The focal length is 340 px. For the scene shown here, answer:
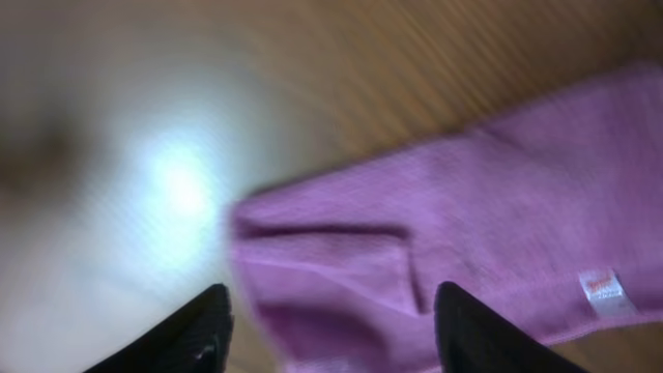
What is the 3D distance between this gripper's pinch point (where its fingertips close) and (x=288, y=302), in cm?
18.4

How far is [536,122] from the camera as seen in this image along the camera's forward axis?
0.219 metres

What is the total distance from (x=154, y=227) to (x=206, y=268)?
52 millimetres

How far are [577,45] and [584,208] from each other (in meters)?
0.108

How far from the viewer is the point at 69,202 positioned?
0.263 m

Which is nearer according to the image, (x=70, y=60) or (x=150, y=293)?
(x=70, y=60)

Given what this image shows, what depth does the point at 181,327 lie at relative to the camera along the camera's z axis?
0.067 meters

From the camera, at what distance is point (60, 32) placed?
232mm

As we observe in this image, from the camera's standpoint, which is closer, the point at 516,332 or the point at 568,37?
the point at 516,332

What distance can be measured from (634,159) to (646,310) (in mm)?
115

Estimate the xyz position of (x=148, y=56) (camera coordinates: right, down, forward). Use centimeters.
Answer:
(-12.4, -8.9, 23.0)

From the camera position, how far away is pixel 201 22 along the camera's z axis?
22.2 cm

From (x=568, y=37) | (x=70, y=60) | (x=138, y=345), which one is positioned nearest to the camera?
(x=138, y=345)

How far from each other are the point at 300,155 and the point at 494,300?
0.593ft

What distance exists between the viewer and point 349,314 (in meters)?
0.264

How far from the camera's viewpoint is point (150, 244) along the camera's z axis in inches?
10.45

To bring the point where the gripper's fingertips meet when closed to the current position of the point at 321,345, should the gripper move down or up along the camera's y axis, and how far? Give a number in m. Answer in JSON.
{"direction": "down", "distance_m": 0.094}

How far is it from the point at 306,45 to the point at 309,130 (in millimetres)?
55

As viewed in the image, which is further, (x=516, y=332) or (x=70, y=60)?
(x=70, y=60)

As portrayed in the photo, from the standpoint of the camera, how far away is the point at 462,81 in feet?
0.713

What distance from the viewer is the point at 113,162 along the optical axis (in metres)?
0.251

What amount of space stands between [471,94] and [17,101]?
1.066 feet

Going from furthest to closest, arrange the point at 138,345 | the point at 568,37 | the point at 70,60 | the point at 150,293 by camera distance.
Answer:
the point at 150,293
the point at 70,60
the point at 568,37
the point at 138,345

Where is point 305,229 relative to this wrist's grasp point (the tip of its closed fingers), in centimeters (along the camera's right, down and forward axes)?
(-1.7, -0.2, 15.6)

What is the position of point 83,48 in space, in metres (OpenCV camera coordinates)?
(-0.171, -0.096, 0.233)

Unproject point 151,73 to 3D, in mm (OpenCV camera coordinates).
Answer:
(-123, -78, 233)

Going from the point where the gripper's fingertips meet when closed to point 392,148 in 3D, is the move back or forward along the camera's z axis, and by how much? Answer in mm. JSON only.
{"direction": "forward", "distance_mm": 137}
